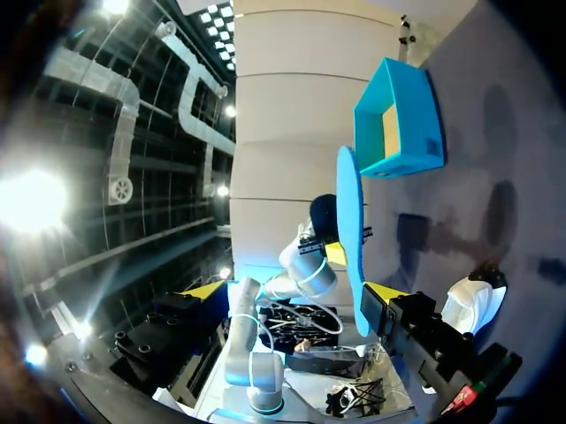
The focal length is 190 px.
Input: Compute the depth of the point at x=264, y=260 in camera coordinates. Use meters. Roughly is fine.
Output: 2.11 m
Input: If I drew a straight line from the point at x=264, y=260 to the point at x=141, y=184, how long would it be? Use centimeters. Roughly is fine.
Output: 364 cm
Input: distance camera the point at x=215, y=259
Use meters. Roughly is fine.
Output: 6.42 m
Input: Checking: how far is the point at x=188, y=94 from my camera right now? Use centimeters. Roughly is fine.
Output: 360 cm
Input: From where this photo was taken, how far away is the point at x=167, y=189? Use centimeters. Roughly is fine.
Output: 423 cm
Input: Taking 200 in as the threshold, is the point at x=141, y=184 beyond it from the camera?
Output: no
